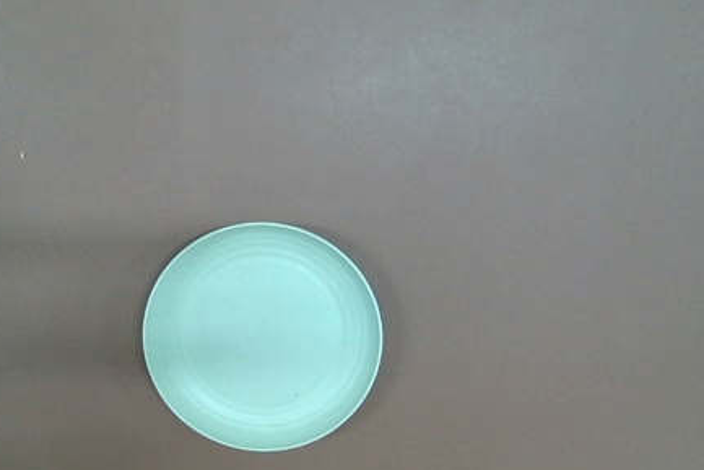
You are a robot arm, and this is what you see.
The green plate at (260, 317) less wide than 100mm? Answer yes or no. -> No
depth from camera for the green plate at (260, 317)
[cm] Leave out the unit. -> 60.1
